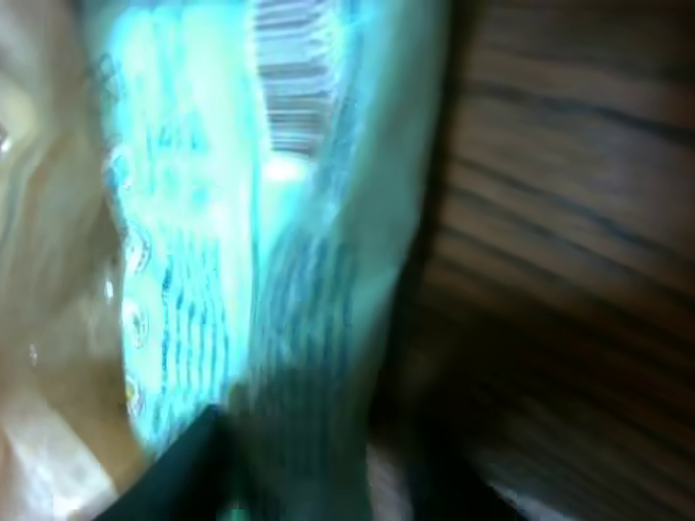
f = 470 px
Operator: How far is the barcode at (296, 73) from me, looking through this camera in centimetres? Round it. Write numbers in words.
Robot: Seven centimetres.
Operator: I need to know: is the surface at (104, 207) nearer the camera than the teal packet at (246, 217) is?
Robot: No.
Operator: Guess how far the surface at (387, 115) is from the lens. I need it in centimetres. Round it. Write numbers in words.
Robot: Seven centimetres.
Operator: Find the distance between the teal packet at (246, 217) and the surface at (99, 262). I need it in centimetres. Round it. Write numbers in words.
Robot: Five centimetres.
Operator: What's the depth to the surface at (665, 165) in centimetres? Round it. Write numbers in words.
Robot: Six centimetres.
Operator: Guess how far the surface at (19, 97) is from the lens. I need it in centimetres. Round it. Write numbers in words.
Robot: Nine centimetres.
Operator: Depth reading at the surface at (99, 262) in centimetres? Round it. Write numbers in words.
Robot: Eleven centimetres.
